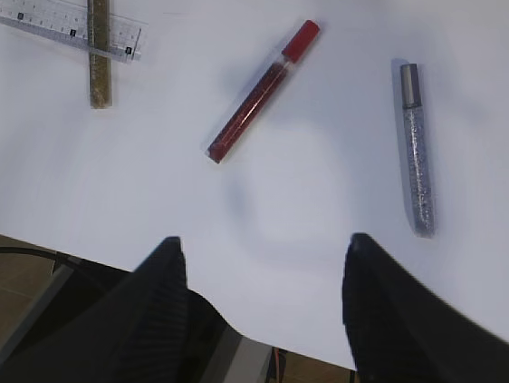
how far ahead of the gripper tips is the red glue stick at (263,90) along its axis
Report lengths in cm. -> 23.0 cm from the fingertips.
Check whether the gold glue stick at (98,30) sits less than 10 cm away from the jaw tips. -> No
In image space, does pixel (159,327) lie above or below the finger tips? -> Pixel (159,327) appears below the finger tips in the camera image.
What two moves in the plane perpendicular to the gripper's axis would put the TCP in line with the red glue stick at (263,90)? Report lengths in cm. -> Move the gripper 0.5 cm to the right and 2.3 cm down.
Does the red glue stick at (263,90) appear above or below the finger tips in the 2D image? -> In the 2D image, the red glue stick at (263,90) is above the finger tips.
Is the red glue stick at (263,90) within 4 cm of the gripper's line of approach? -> Yes
